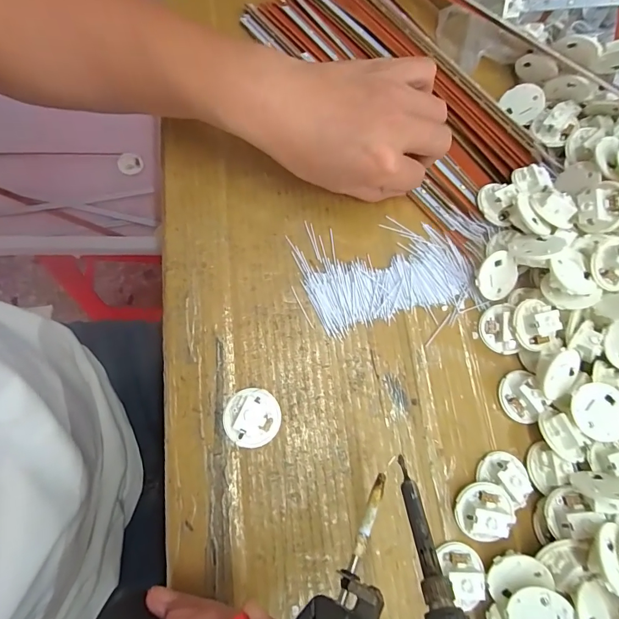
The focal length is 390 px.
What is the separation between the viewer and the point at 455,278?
321 mm

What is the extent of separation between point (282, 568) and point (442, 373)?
17.4 cm

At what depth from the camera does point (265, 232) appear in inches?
12.35

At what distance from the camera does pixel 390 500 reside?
27.0 cm

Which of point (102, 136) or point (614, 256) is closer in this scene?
point (614, 256)

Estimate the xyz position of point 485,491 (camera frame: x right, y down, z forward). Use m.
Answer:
(0.120, 0.124, 0.266)

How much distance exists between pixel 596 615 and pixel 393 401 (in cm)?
16.4

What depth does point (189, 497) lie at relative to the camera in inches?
10.07

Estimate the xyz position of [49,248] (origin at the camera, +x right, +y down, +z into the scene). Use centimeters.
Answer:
(-35.9, -8.4, 54.2)

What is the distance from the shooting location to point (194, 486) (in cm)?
25.7

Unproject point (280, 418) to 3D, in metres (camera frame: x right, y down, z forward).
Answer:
(-0.020, 0.075, 0.272)

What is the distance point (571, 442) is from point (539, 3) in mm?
377

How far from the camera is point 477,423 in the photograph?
292mm

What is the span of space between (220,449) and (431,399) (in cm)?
15.6

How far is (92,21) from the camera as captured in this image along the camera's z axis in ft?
0.789

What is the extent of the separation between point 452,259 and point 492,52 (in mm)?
208

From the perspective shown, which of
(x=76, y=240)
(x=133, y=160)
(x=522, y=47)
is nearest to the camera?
(x=522, y=47)

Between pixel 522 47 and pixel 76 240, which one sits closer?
pixel 522 47

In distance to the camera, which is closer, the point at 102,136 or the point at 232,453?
the point at 232,453

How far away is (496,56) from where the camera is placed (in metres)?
0.369

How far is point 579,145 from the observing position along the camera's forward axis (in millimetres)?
332

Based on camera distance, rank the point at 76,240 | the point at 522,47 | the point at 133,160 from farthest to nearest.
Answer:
the point at 133,160 > the point at 76,240 > the point at 522,47

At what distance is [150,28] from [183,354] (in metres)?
0.207
